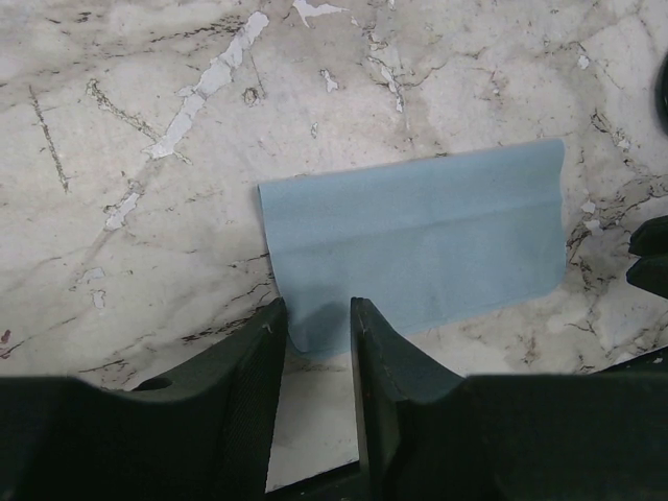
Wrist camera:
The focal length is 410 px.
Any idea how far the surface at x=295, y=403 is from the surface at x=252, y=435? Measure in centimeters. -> 7.5
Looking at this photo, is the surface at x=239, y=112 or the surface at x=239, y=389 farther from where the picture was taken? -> surface at x=239, y=112
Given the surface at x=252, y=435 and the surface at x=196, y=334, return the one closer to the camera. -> surface at x=252, y=435
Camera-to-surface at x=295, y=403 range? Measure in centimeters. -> 15.7
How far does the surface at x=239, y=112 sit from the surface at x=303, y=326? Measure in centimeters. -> 8.1
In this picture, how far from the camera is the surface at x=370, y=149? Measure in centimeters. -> 15.9
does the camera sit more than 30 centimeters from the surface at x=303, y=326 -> No
